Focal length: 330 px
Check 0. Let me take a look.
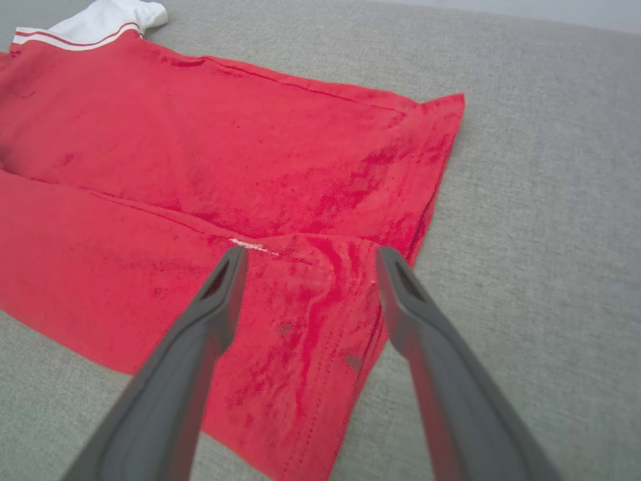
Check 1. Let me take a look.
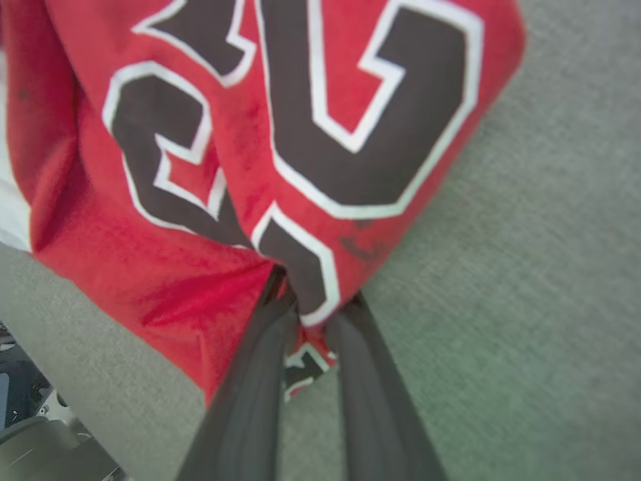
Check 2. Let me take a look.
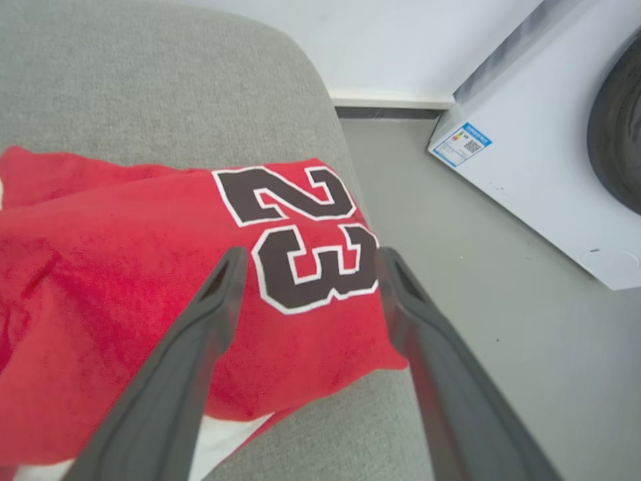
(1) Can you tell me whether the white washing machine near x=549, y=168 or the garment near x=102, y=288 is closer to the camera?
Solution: The garment is closer to the camera.
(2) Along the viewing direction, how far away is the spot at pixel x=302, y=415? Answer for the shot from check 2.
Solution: That's 18.0 cm.
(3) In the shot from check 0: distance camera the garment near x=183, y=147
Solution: 22.4 cm from the camera.
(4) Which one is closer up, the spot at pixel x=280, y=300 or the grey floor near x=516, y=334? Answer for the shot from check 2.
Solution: Going with the spot at pixel x=280, y=300.
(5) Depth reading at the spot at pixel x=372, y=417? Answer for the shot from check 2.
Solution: About 19.5 cm from the camera.
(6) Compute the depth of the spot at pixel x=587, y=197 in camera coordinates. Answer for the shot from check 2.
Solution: Estimated at 70.2 cm.
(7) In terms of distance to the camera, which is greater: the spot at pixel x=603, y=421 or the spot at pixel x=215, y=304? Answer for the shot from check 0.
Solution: I'd go with the spot at pixel x=603, y=421.
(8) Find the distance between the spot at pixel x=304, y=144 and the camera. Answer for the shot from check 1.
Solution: Depth: 6.6 cm.
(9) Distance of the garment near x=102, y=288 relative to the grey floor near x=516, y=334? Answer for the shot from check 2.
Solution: Best guess: 82.9 cm.
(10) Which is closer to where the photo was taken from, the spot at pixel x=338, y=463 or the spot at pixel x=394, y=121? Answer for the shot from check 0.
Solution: The spot at pixel x=338, y=463 is closest.
